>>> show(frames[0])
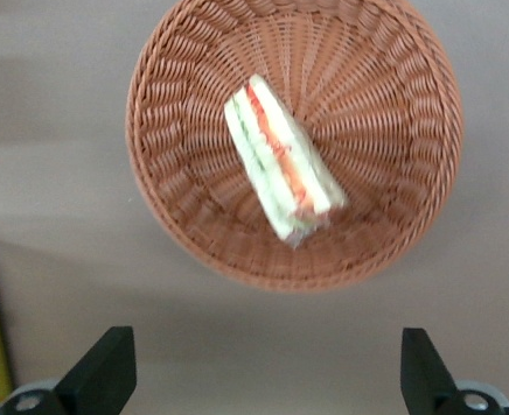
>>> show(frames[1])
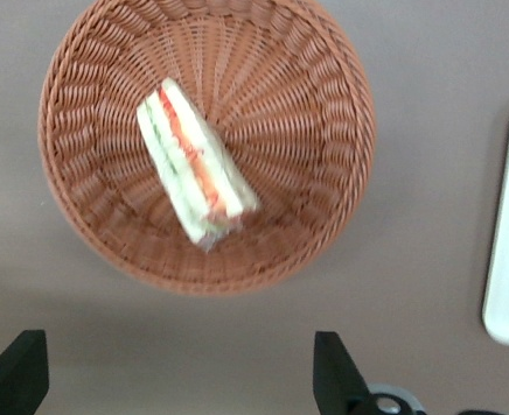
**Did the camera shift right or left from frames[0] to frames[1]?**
Right

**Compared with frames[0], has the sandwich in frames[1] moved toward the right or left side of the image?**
Left

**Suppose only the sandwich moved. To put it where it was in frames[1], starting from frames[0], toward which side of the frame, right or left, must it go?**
Left

